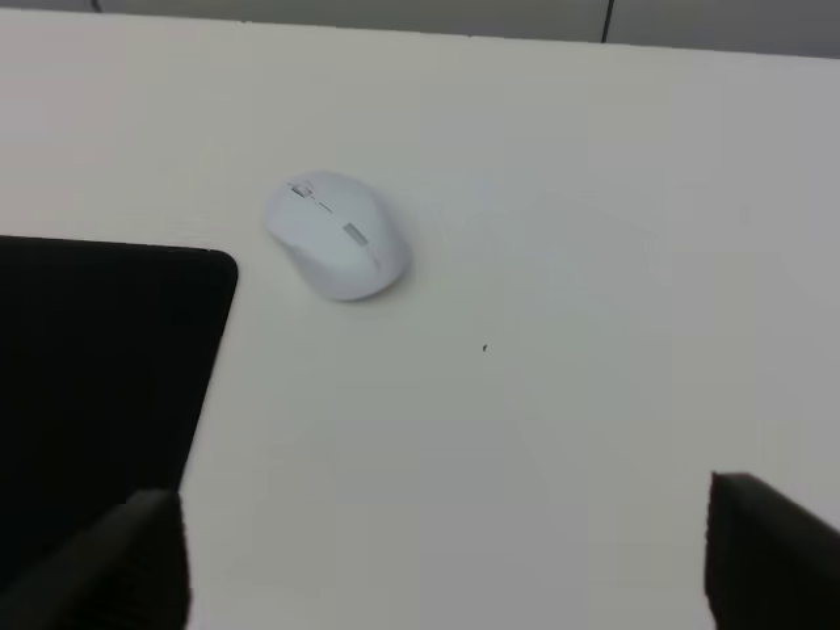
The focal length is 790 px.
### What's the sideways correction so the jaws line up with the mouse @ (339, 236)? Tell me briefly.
Around 4.7 cm left.

